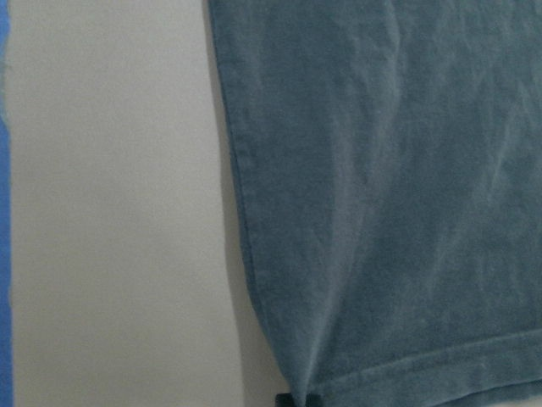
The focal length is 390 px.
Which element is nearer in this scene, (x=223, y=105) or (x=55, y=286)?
(x=55, y=286)

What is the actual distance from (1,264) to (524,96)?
26.3 centimetres

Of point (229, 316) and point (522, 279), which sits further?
point (522, 279)

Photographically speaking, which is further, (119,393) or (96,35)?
(96,35)

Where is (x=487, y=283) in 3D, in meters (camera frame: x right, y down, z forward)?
(0.107, 0.039, 0.195)

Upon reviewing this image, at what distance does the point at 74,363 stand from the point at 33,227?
0.175ft

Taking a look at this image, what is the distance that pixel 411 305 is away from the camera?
7.15 inches

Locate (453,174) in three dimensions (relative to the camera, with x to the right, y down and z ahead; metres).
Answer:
(0.091, -0.016, 0.197)

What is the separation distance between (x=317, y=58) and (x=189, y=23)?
0.061 metres

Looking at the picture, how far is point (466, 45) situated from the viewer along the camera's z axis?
8.42 inches

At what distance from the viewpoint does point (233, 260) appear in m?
0.165

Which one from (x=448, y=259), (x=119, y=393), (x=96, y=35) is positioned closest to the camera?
(x=119, y=393)

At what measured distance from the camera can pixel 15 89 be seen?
158 millimetres

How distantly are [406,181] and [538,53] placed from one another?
11.9cm

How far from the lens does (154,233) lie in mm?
160

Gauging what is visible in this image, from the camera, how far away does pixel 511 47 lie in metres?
0.220

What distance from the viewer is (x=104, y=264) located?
0.154m

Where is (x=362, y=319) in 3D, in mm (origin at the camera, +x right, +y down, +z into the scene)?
(40, 50, 175)

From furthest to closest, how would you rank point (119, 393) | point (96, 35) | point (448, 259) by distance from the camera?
point (448, 259), point (96, 35), point (119, 393)

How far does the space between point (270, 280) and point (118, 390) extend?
7.1 cm

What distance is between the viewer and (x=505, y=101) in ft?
0.697

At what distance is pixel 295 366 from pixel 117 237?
88 millimetres

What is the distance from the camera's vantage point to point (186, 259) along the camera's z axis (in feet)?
0.529
